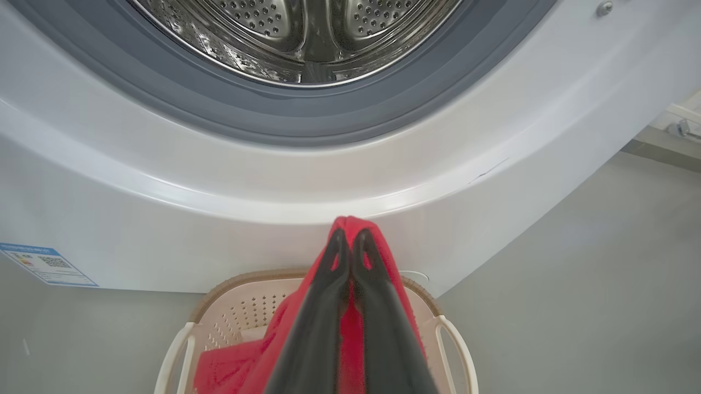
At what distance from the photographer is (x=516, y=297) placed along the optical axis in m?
0.51

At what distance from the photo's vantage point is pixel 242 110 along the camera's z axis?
0.622ft

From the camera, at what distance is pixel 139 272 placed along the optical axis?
0.31 metres

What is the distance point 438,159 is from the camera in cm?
22.6

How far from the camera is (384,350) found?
58 millimetres

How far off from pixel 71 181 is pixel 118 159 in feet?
0.12

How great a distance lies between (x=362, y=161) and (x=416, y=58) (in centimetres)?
9.0

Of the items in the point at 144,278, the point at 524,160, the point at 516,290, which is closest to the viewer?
the point at 524,160

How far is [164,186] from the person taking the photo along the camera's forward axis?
0.22 meters

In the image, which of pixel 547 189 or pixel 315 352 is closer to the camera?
pixel 315 352

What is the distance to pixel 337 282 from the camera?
7.8 cm

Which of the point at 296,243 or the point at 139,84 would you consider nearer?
the point at 139,84

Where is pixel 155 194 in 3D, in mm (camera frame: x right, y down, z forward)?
(-160, 3, 215)

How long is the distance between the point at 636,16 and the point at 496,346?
47.2cm

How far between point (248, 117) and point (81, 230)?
20.1 centimetres

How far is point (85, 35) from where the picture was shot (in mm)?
137

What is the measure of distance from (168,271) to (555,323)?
25.52 inches

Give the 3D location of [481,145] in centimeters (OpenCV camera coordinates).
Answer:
(10.6, -3.7, 21.6)

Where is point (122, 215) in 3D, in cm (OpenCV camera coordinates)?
(-19.7, 2.2, 22.3)

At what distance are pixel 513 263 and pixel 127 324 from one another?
2.227 ft

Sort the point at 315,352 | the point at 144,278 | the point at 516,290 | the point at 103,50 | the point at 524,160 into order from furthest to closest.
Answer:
the point at 516,290 > the point at 144,278 > the point at 524,160 > the point at 103,50 > the point at 315,352

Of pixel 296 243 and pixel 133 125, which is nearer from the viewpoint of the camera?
pixel 133 125

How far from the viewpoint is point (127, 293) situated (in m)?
0.36
